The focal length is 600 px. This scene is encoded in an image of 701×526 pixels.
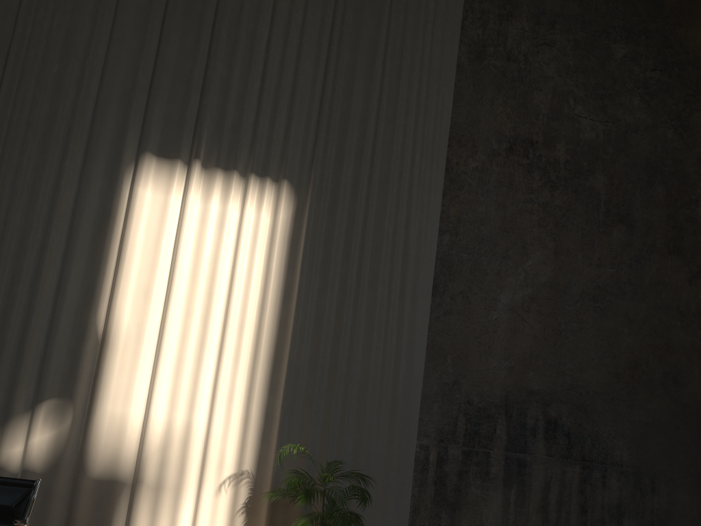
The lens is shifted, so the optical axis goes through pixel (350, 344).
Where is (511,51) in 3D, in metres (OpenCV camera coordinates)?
(2.15, -3.92, 8.04)

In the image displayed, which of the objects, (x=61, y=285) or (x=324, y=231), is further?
(x=324, y=231)

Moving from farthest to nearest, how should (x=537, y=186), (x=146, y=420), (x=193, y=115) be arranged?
1. (x=537, y=186)
2. (x=193, y=115)
3. (x=146, y=420)

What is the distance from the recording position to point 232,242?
22.8 ft

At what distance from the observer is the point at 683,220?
8.17 metres

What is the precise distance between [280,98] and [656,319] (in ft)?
18.2

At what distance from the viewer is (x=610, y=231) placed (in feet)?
26.1

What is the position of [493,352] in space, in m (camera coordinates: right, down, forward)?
(1.76, 0.10, 7.44)

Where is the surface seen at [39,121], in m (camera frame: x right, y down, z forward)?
(-3.45, -2.47, 6.68)

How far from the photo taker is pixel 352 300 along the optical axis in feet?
23.1

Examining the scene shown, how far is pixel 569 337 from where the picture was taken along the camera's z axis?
25.1ft

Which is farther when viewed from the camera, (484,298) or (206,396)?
(484,298)

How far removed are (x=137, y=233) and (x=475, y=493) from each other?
16.1 ft

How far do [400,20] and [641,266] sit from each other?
4.47m

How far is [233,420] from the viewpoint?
6.60 meters

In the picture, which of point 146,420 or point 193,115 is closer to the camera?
point 146,420

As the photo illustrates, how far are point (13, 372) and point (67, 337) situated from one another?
0.63m

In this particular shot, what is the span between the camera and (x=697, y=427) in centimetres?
780

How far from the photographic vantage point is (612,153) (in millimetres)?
8115

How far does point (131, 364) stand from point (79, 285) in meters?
1.02

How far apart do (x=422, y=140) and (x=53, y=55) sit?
4367 millimetres

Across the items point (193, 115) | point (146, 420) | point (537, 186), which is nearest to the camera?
point (146, 420)

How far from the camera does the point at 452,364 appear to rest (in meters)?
7.32
